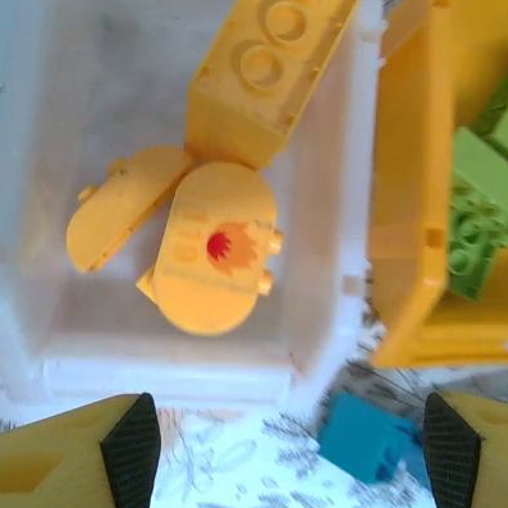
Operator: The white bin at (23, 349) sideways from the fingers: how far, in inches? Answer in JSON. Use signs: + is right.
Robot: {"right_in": -3.5}
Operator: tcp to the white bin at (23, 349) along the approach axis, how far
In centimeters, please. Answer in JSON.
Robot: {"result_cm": 6.2}
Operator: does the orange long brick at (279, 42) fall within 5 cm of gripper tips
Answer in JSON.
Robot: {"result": false}
